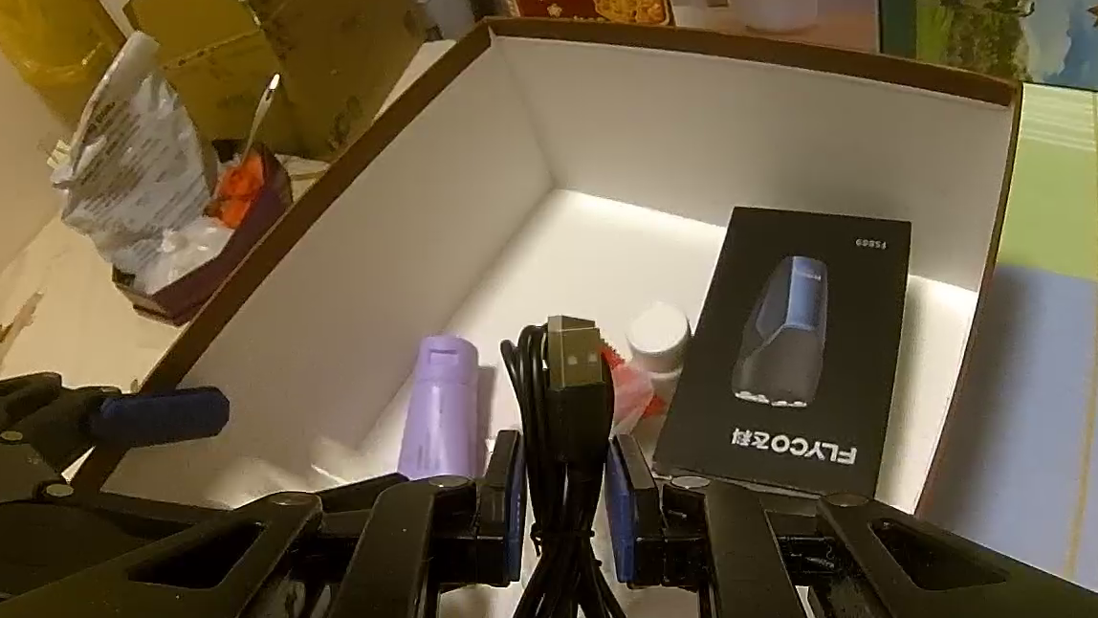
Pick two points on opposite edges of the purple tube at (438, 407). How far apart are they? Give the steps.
True size ≈ 3.2 cm
Edge pixels: (407, 407), (477, 407)
Size in pixels = 477 - 407 = 70 px
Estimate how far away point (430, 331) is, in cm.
35.5
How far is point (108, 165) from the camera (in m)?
0.877
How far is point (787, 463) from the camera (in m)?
0.223
